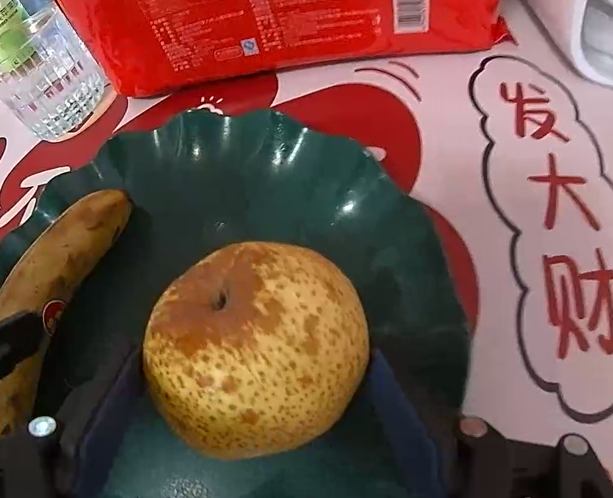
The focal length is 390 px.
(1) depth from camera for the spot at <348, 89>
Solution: 212 mm.
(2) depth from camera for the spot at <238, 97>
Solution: 225 mm.
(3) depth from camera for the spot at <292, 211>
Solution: 161 mm.
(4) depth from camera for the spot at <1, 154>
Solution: 258 mm.
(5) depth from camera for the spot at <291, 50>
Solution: 208 mm.
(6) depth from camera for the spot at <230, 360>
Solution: 87 mm.
